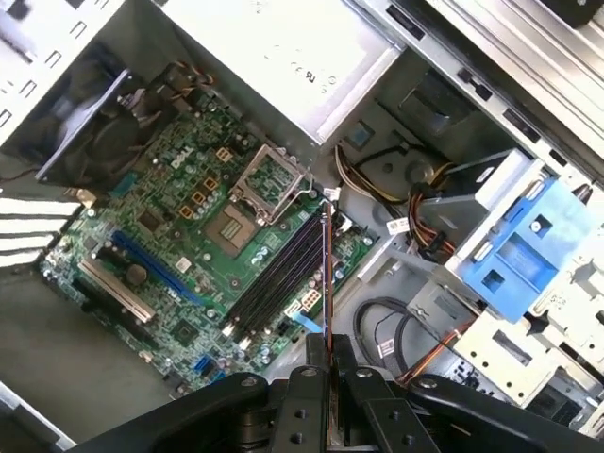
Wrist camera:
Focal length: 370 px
Quick one: depth of pixel x=106, y=79?
(a) 34.3 in (b) 17.7 in (c) 9.1 in (d) 4.7 in
c
Depth estimate for the green motherboard at x=180, y=245, please.
(a) 14.6 in (b) 10.2 in
a
Please tell me the depth of pixel x=33, y=218 as seen from the camera.
(a) 12.4 in (b) 7.6 in
a
Check: pixel x=94, y=383 nearer than 18 in to camera?
(a) Yes (b) No
a
Of pixel x=269, y=387 and pixel x=551, y=354, which is a longer way from the camera?
(a) pixel x=269, y=387 (b) pixel x=551, y=354
b
How much distance separates the camera from pixel x=61, y=23?
(a) 8.2 in (b) 16.7 in
a
How far apart are pixel x=551, y=354 and the green motherboard at x=180, y=245 in real space, point to point?
(a) 47.6 in (b) 12.5 in (c) 30.5 in (d) 19.5 in
b
